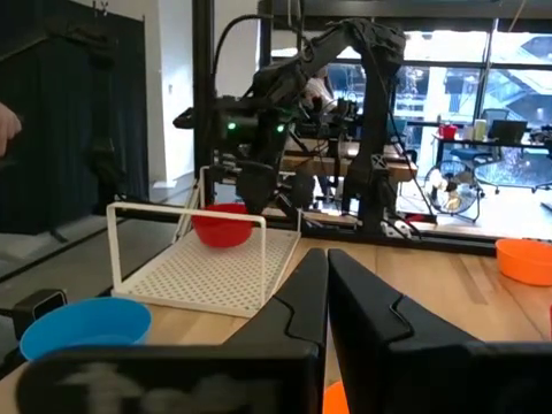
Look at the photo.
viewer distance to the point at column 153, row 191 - 4.29 m
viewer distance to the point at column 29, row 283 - 2.39 m
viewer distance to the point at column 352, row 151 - 1.87 m
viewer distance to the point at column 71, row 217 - 3.27 m
